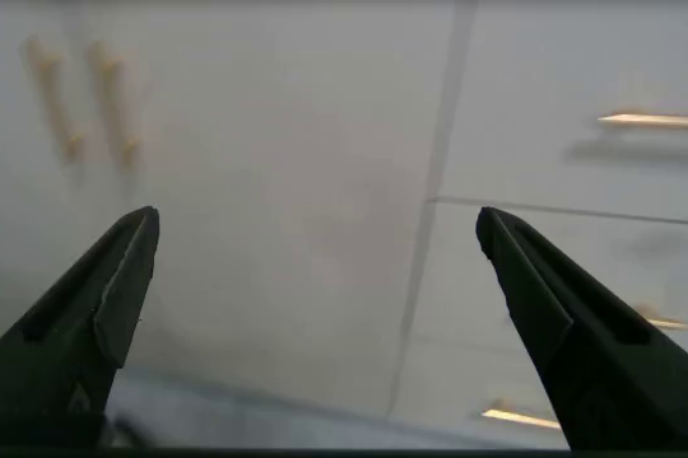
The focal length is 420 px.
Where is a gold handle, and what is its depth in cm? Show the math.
Pixel: (43, 62)
Endpoints: (35, 37), (77, 153)
Size in pixels = √((77 - 35)² + (153 - 37)²) = 123 px
Real size ≈ 14.3 cm
Depth = focal length · real size / size in pixels = 420 · 14.3 / 123 = 48.8 cm
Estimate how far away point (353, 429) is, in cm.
79.3
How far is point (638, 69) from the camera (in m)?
0.359
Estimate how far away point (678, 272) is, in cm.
46.9
